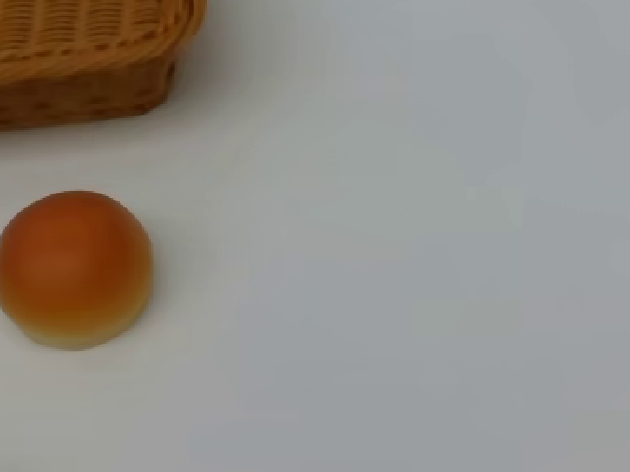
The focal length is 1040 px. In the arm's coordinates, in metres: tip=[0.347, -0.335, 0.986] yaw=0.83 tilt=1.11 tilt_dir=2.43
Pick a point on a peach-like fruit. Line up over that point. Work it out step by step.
Peach-like fruit: at (73, 268)
Going straight down, the gripper lands: below the image
Gap right in the image ≈ -0.106 m
Gap up in the image ≈ 0.192 m
Image right, in the arm's axes = (cos(yaw), sin(yaw)) = (cos(0.83), sin(0.83)) = (0.675, 0.738)
Image up, in the arm's axes = (-sin(yaw), cos(yaw)) = (-0.738, 0.675)
Move = gap right × image right + gap up × image up = -0.106 × (0.675, 0.738) + 0.192 × (-0.738, 0.675) = (-0.213, 0.051) m
Goal = tip + move = (0.347, -0.335) + (-0.213, 0.051) = (0.134, -0.284) m
Length of the move = √((-0.213)² + 0.051²) = 0.219 m
Lined up already (within 0.02 m)? 0.219 ≥ 0.02, so no
